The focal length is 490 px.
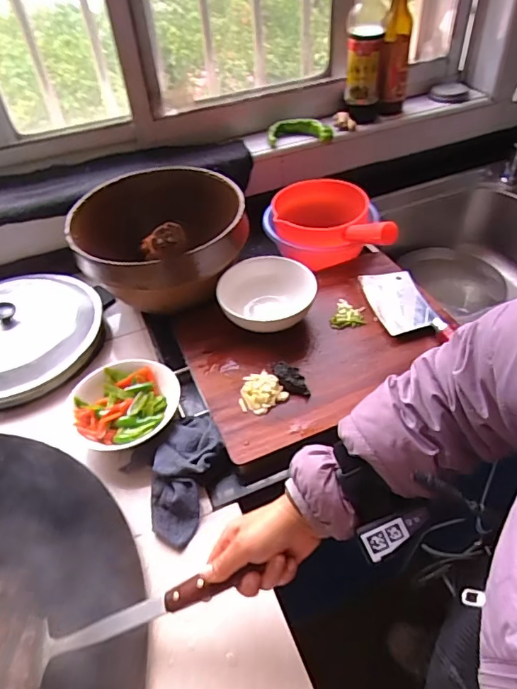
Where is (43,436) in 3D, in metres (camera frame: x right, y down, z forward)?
(-0.297, 0.128, 0.674)

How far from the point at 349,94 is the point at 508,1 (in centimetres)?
46.1

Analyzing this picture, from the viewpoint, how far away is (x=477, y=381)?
13.63 inches

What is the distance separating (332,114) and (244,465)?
769mm

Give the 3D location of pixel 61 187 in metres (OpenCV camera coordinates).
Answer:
(-0.346, -0.276, 0.858)

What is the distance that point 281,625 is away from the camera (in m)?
0.497

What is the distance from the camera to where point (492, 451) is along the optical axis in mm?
384

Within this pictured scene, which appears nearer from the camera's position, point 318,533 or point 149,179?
point 318,533

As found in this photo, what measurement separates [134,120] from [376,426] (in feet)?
2.566

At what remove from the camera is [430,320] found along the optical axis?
0.719 metres

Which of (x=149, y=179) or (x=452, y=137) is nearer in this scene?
(x=149, y=179)

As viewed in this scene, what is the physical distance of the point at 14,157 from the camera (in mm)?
883

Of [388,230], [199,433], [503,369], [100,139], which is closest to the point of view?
[503,369]

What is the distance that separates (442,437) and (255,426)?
28.1cm

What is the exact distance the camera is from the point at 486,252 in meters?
1.120

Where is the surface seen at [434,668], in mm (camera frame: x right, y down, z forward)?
(137, 254, 381)

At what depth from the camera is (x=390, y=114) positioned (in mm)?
1018

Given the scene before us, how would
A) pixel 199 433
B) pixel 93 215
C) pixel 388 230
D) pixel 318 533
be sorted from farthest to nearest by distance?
pixel 93 215, pixel 388 230, pixel 199 433, pixel 318 533

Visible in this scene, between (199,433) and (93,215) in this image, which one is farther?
(93,215)

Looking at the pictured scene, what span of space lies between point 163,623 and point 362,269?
0.606m

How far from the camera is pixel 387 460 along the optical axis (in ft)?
1.314

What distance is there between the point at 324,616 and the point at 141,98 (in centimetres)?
118.7

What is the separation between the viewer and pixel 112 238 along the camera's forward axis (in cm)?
83.4
